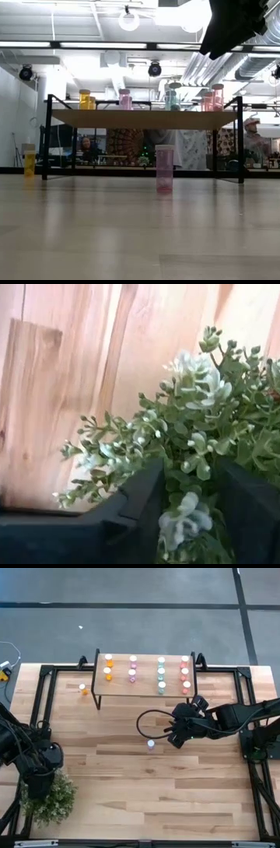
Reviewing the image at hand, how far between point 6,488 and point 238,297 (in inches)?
13.01

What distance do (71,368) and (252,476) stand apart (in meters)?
0.226

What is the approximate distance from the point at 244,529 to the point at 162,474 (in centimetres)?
3.3

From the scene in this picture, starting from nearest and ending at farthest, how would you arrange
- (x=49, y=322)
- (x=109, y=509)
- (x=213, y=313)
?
(x=109, y=509) → (x=49, y=322) → (x=213, y=313)

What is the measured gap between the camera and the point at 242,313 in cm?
28.3

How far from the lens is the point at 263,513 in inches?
2.42

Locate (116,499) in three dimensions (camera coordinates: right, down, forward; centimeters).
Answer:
(-0.6, 2.0, 6.9)

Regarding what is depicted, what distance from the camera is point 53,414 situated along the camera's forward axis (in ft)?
0.893

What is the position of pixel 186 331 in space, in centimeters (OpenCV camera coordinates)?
(5.3, -10.4, 27.7)

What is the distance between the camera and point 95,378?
272 mm

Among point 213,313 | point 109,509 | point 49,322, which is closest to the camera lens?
point 109,509

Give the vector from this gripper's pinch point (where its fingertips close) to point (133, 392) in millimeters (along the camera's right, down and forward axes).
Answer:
(-30, -55, 174)

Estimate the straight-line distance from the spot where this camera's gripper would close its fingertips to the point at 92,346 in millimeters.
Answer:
199

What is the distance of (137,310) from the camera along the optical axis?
265mm

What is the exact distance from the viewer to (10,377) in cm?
25.9

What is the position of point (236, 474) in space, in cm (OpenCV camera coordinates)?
(3.3, 1.7, 8.3)

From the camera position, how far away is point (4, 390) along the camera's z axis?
26.0cm

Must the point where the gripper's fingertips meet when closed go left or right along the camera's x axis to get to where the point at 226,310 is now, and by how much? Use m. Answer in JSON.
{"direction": "right", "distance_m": 0.076}

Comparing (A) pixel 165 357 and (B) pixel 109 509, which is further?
(A) pixel 165 357

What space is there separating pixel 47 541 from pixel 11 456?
0.870ft

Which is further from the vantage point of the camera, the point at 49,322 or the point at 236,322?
the point at 236,322

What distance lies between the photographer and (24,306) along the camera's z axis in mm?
248

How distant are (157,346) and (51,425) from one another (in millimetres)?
140

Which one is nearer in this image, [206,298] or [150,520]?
[150,520]

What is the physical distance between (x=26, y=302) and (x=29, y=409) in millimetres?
100

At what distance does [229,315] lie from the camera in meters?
0.281

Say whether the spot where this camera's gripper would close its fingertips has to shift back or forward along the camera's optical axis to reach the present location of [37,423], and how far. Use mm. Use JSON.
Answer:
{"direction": "forward", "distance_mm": 164}
